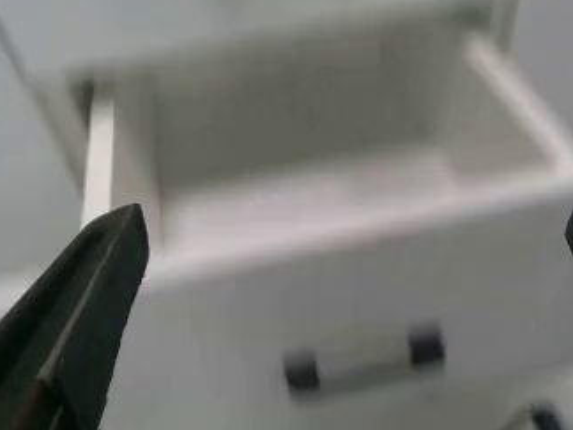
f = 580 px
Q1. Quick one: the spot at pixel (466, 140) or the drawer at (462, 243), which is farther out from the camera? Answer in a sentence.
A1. Depth comparison of the drawer at (462, 243) and the spot at pixel (466, 140): the farther is the spot at pixel (466, 140).

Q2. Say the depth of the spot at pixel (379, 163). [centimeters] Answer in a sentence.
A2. The camera is separated from the spot at pixel (379, 163) by 57.6 centimetres.

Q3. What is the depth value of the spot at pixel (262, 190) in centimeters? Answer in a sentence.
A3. The estimated depth of the spot at pixel (262, 190) from the camera is 56.3 centimetres.

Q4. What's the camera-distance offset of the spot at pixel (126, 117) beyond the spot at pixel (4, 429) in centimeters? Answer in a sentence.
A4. Relative to the camera, the spot at pixel (126, 117) is deeper than the spot at pixel (4, 429) by 38.5 centimetres.

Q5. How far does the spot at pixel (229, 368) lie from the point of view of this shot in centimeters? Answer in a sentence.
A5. The spot at pixel (229, 368) sits 31.1 centimetres from the camera.

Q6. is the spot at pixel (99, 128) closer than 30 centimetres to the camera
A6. no

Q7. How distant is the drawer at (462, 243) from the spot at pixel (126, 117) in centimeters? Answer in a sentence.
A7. The estimated distance from the drawer at (462, 243) to the spot at pixel (126, 117) is 29.0 centimetres.

